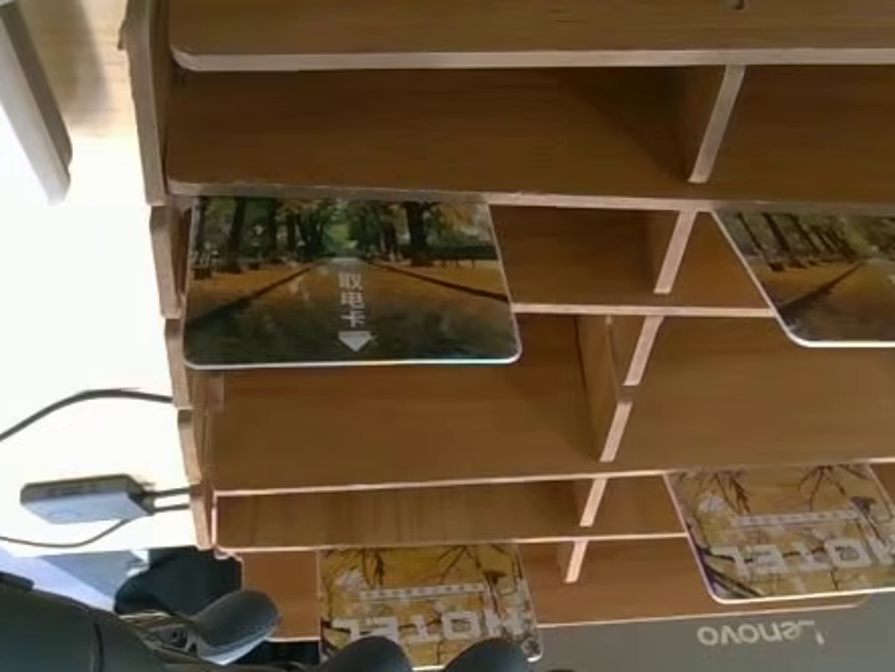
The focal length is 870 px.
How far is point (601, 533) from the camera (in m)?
0.230
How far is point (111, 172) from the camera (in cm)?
26.2
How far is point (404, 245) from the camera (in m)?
0.149
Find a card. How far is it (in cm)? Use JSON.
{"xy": [333, 281], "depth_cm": 14.3}
